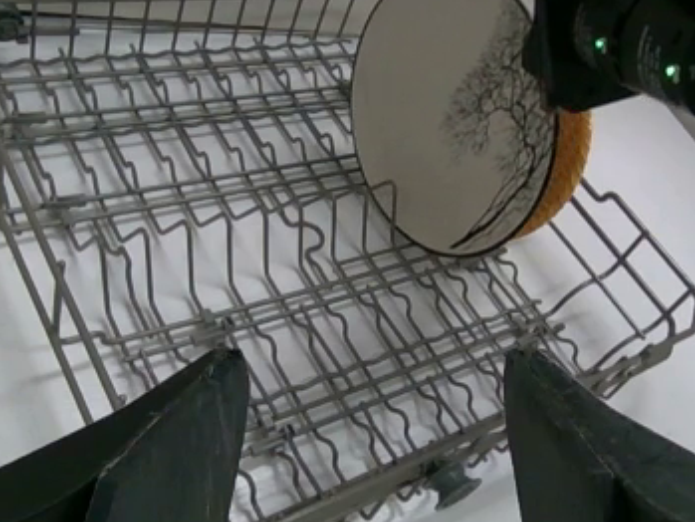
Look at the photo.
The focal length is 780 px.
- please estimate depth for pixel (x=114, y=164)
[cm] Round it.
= 59
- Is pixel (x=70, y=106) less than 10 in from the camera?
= no
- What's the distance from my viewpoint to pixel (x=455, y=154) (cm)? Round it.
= 60
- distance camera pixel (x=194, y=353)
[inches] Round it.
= 20
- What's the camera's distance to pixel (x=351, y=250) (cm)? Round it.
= 61
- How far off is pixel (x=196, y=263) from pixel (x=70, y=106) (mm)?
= 169
